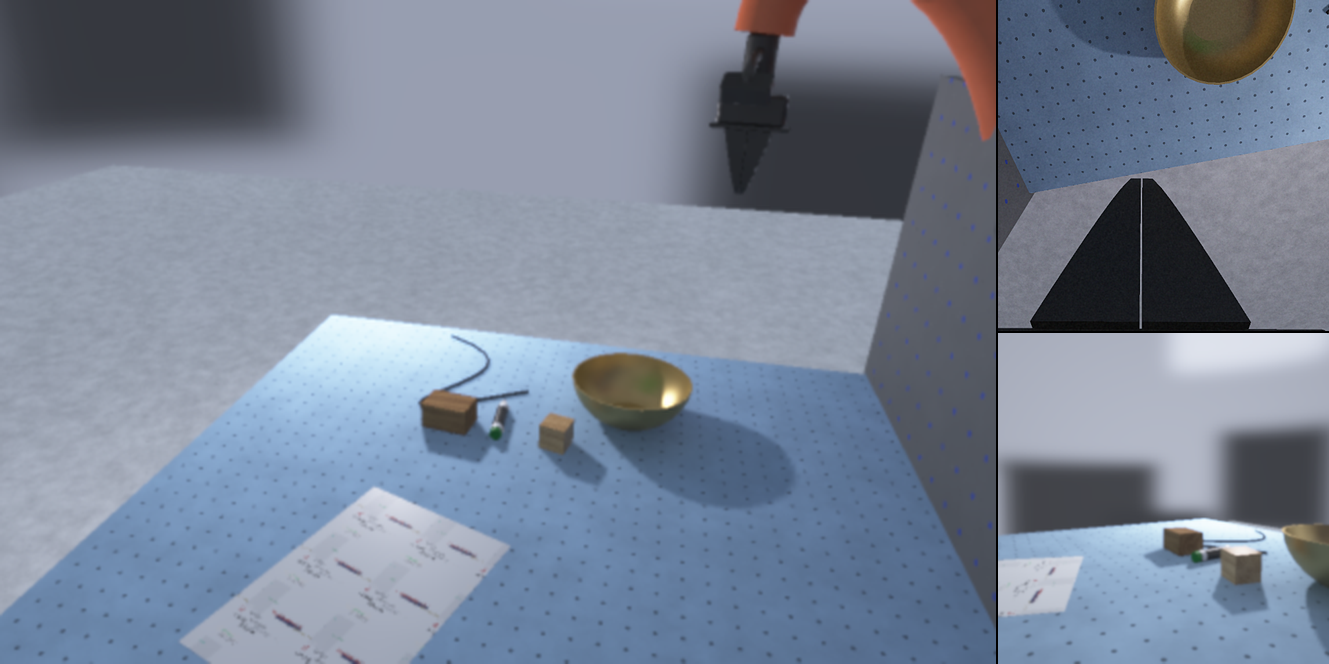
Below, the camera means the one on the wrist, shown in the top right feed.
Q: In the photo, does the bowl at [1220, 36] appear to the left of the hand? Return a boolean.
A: false
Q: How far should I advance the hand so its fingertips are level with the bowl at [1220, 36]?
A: About 34.3 cm, forward only.
